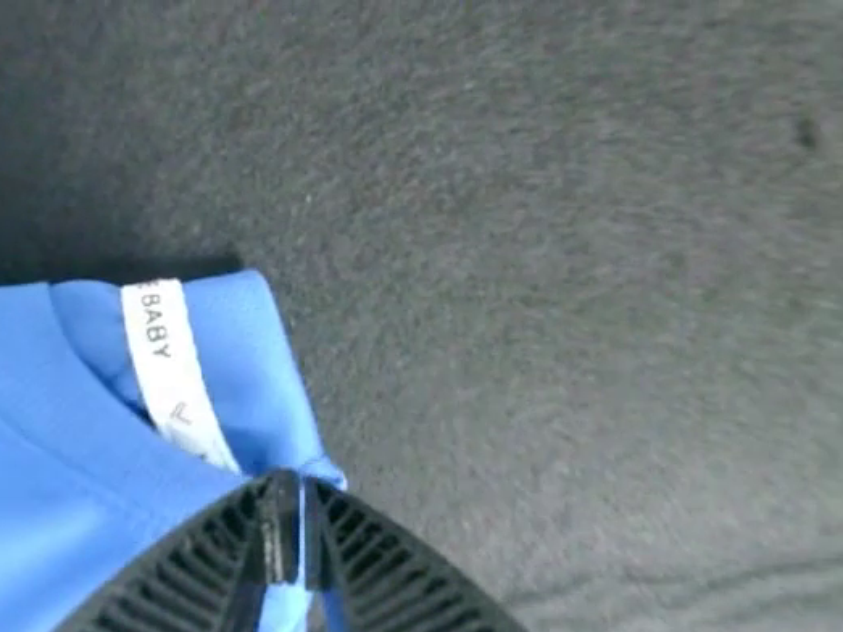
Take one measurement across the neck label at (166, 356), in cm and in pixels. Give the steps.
Real size ≈ 3.9 cm
Edge pixels: (142, 282), (198, 455)
Apparent size = sqrt((198 - 142)^2 + (455 - 282)^2) = 182 px
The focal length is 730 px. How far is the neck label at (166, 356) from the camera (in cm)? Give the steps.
Depth = focal length * real size / apparent size = 730 * 3.9 / 182 = 15.6 cm
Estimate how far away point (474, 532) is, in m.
0.171
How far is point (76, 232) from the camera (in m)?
0.159
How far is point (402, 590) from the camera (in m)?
0.099
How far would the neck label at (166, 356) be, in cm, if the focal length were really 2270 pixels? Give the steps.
Depth = focal length * real size / apparent size = 2270 * 3.9 / 182 = 48.6 cm
